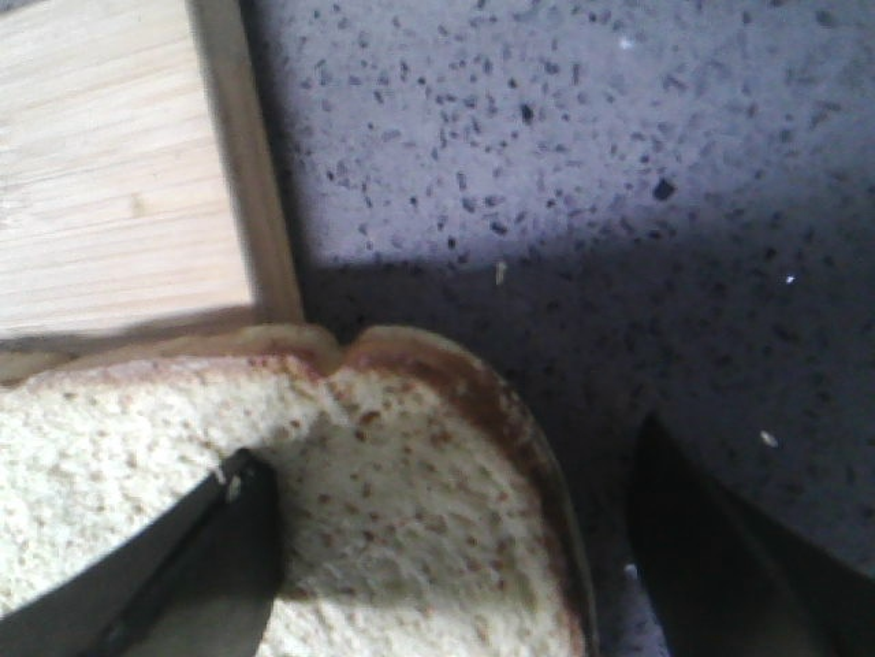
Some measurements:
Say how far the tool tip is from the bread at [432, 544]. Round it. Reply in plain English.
The bread at [432, 544] is located 1 centimetre from the end effector's fingertips.
